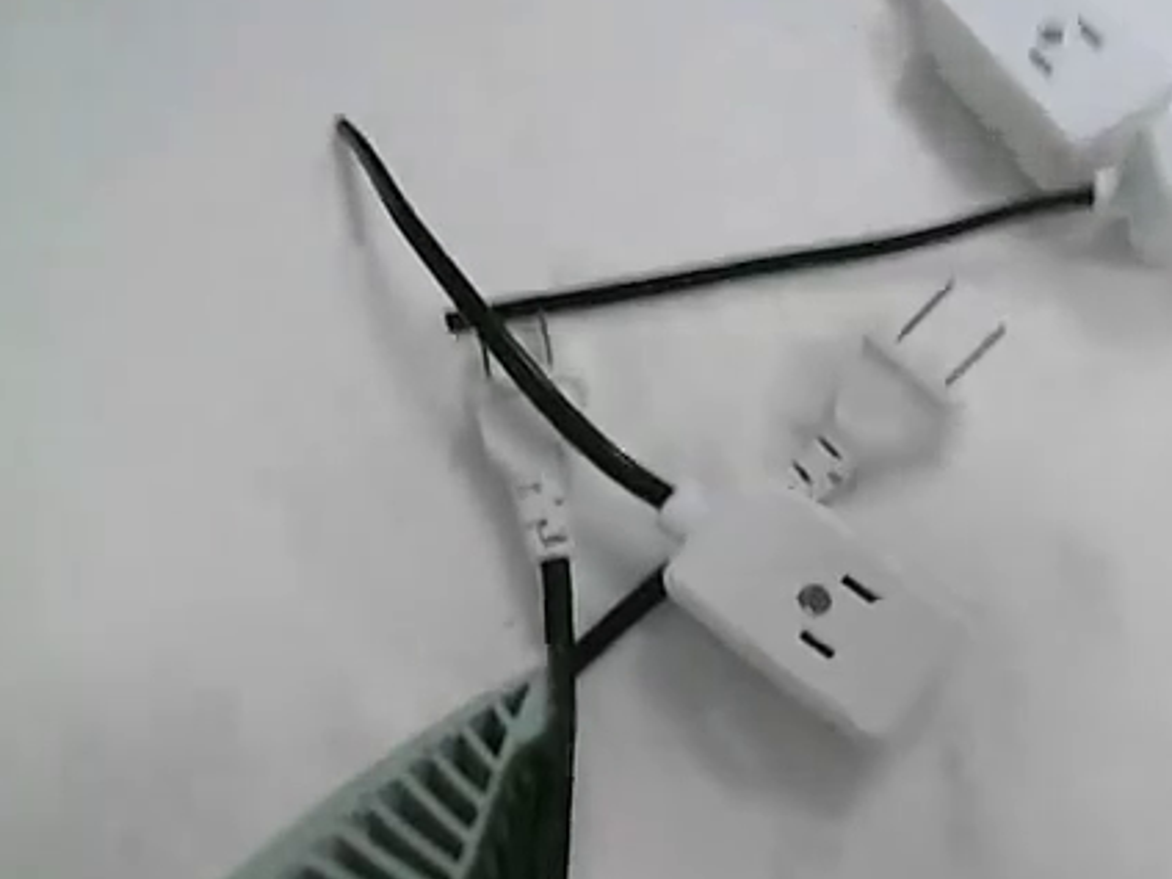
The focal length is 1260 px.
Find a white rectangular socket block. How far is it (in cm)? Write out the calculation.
Location: (775, 576)
Edge pixels: (704, 518), (925, 698)
Size in pixels = sqrt((925 - 704)**2 + (698 - 518)**2) = 285 px
True size ~ 4.4 cm
Distance from the camera = focal length * true size / size in pixels = 1260 * 4.4 / 285 = 19.5 cm
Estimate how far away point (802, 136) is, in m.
0.239
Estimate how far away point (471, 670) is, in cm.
21.7
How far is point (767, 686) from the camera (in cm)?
21.3
